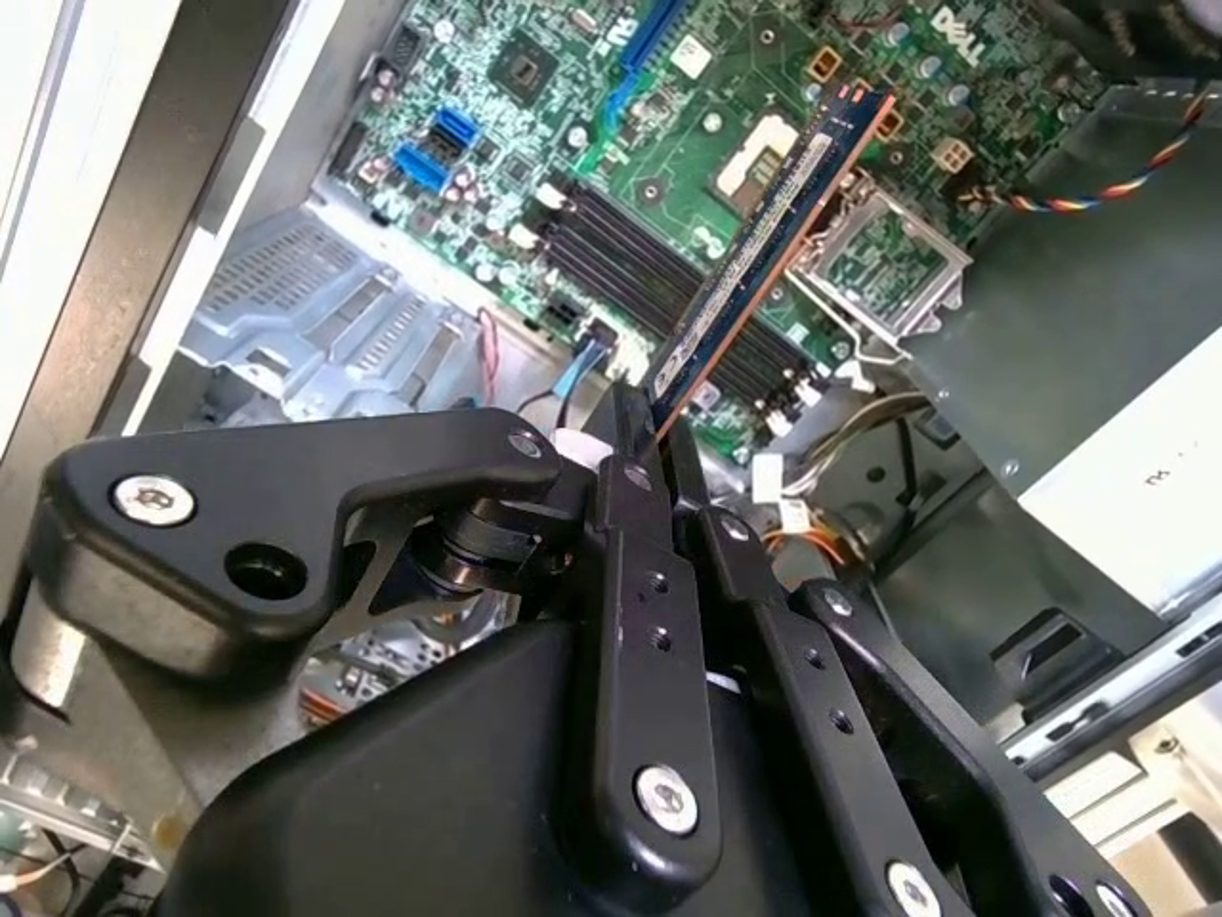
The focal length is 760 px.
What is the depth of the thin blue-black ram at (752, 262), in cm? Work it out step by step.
Actual span ≈ 6.7 cm
Edge pixels: (653, 412), (869, 88)
Span in the image = √((869 − 653)² + (412 − 88)²) = 389 px
Distance from the camera = focal length × actual span ÷ span in the image = 760 × 6.7 ÷ 389 = 13.1 cm
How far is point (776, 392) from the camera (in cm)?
36.5
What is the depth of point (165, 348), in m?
0.210
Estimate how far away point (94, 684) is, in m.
0.066
